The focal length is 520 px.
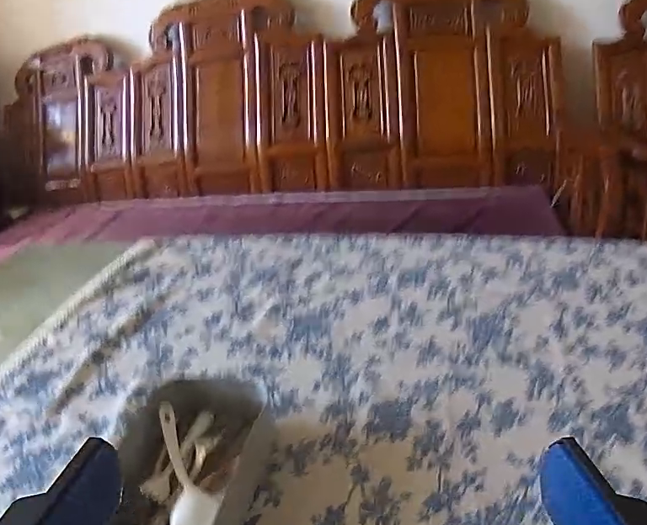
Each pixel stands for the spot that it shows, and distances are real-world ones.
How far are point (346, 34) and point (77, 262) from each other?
3.455ft

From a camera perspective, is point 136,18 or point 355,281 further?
point 136,18

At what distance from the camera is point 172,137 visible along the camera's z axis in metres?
1.688

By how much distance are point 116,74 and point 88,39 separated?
21.1 centimetres

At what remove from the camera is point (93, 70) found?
1717 millimetres

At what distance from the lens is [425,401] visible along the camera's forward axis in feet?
1.701

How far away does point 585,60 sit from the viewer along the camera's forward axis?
4.397 feet

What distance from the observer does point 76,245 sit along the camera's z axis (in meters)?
1.079

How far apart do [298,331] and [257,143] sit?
1.067 metres

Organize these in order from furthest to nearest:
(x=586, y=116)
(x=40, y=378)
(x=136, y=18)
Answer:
(x=136, y=18)
(x=586, y=116)
(x=40, y=378)

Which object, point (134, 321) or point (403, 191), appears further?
point (403, 191)

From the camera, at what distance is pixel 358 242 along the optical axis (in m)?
0.909

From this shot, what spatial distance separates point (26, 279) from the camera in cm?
94.4

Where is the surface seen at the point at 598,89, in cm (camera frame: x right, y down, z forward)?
(79.4, -51.8, 130.3)

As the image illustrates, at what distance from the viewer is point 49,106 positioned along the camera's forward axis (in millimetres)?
1808

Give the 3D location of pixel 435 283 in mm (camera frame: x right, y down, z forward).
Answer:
(165, 29, 751)

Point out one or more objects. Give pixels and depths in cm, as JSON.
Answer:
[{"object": "tray", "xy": [242, 491], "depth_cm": 39.6}]

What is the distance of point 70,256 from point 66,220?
0.745 m
